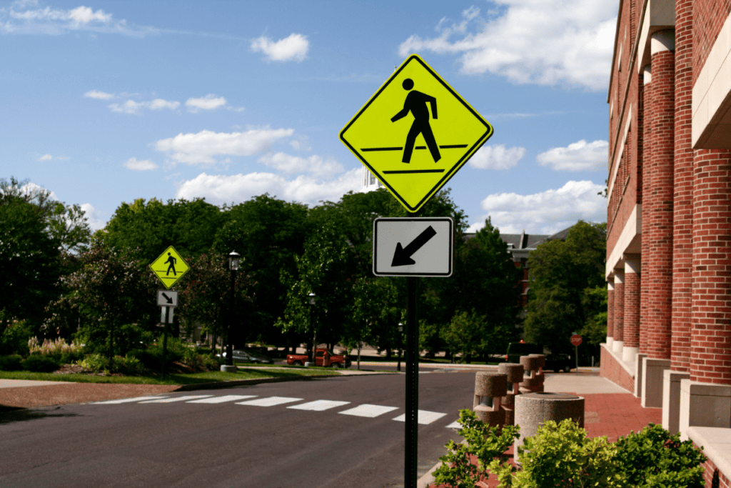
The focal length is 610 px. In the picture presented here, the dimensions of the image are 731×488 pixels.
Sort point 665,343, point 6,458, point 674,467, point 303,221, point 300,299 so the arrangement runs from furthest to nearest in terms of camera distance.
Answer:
point 303,221, point 300,299, point 665,343, point 6,458, point 674,467

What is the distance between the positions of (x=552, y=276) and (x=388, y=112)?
218 ft

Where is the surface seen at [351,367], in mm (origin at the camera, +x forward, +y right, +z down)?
(50875, -1161, 10296)

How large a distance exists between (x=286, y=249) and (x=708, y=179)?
46.3m

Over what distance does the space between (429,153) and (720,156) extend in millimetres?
5891

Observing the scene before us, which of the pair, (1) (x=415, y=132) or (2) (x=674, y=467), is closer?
(1) (x=415, y=132)

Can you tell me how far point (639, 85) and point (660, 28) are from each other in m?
4.09

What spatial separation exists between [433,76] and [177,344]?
24.0 m

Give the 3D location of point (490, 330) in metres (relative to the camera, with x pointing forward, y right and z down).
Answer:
(61.66, 12.59, 8.73)

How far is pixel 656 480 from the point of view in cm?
504

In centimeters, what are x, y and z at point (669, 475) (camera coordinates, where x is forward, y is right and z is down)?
(508, 253, 193)

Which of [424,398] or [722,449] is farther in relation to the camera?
[424,398]

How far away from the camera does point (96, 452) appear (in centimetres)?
907

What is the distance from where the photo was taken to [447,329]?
60.0 m

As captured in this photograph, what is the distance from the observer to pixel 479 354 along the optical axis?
63.9 meters

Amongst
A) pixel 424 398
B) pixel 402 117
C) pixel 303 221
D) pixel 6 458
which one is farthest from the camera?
pixel 303 221

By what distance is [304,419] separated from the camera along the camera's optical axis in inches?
512

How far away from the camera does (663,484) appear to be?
16.4ft

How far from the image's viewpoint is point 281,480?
802 cm

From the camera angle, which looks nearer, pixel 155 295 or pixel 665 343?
pixel 665 343

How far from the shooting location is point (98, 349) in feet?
71.0

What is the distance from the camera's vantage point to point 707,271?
27.7 ft

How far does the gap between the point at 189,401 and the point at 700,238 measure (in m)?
12.0
